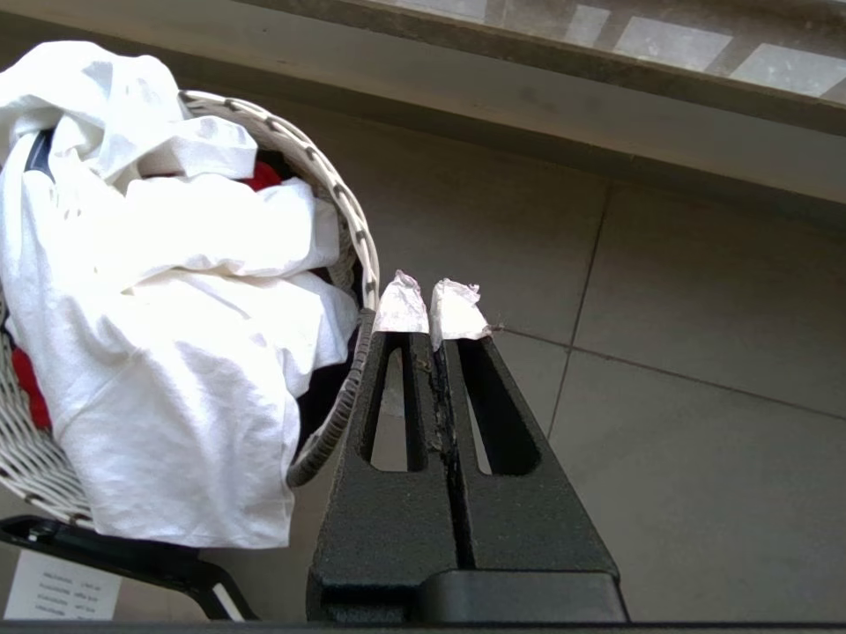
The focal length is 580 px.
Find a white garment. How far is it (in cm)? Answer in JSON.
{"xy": [177, 346], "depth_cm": 38.6}
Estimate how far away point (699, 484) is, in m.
0.740
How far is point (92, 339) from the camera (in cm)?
38.3
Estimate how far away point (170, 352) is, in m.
0.383
